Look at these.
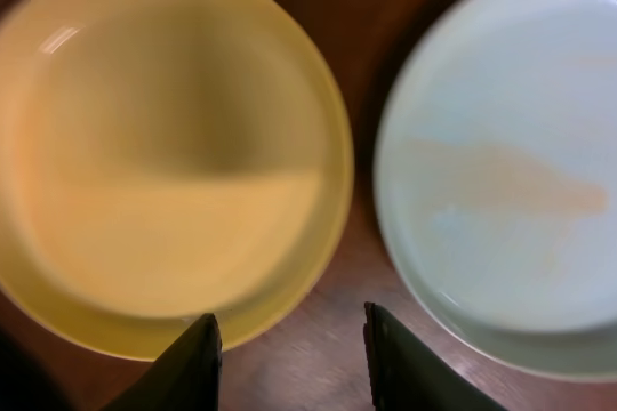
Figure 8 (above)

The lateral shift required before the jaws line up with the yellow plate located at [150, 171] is 6.8 cm left.
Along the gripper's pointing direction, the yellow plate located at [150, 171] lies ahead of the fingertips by 10.6 cm.
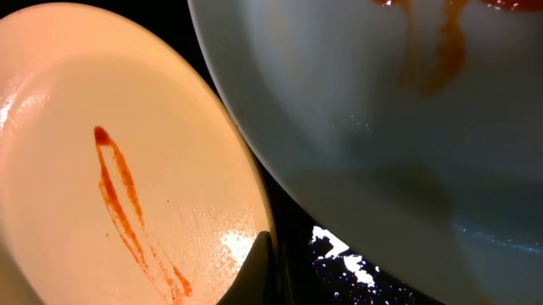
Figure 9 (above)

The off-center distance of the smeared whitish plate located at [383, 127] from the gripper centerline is 3.2 cm right.
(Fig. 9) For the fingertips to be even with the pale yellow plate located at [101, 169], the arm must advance 4.4 cm.
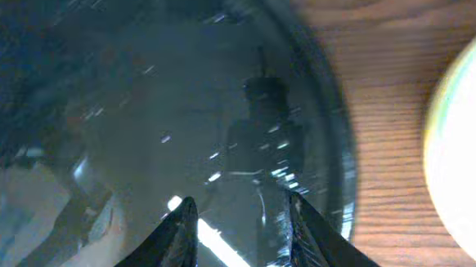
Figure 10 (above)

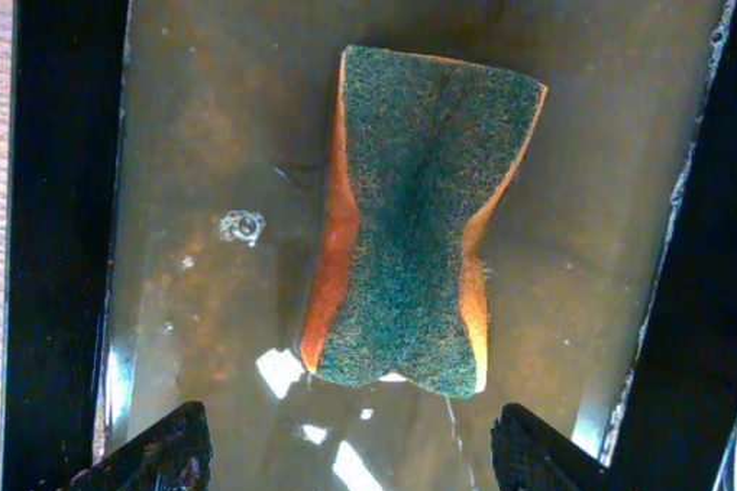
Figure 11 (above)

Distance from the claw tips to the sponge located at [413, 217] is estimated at 5.1 cm.
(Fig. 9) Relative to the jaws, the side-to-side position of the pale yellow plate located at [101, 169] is 8.1 cm left.
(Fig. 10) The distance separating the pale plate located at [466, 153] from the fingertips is 16.7 cm.
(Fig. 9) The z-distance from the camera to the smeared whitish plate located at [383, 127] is 7.7 cm.
